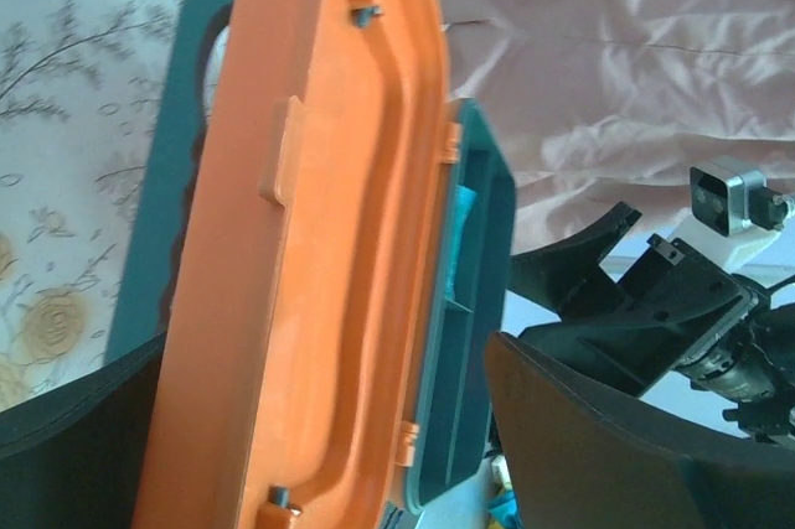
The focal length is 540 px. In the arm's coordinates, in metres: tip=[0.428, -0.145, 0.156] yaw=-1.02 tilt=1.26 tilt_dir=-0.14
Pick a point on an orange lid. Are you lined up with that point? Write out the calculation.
Orange lid: at (297, 335)
Spot straight below the gripper: (32, 307)
Gap right in the image ≈ 0.008 m
Gap up in the image ≈ -0.002 m
Image right, in the arm's axes = (cos(yaw), sin(yaw)) = (cos(-1.02), sin(-1.02)) = (0.523, -0.852)
Image up, in the arm's axes = (-sin(yaw), cos(yaw)) = (0.852, 0.523)
Move = gap right * image right + gap up * image up = 0.008 * (0.523, -0.852) + (-0.002) * (0.852, 0.523) = (0.002, -0.008) m
New position = tip + move = (0.428, -0.145) + (0.002, -0.008) = (0.430, -0.153) m
Distance to move = sqrt(0.002^2 + (-0.008)^2) = 0.008 m
Lined up (within 0.02 m)? 0.008 < 0.02, so yes
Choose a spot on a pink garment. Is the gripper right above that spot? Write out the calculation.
Pink garment: at (640, 71)
Spot straight below the gripper: (32, 307)
Gap right in the image ≈ 0.369 m
Gap up in the image ≈ 0.167 m
Image right, in the arm's axes = (cos(yaw), sin(yaw)) = (cos(-1.02), sin(-1.02)) = (0.523, -0.852)
Image up, in the arm's axes = (-sin(yaw), cos(yaw)) = (0.852, 0.523)
Move = gap right * image right + gap up * image up = 0.369 * (0.523, -0.852) + 0.167 * (0.852, 0.523) = (0.335, -0.227) m
New position = tip + move = (0.428, -0.145) + (0.335, -0.227) = (0.763, -0.372) m
Distance to move = sqrt(0.335^2 + (-0.227)^2) = 0.405 m
Lined up (within 0.02 m)? 0.405 >= 0.02, so no
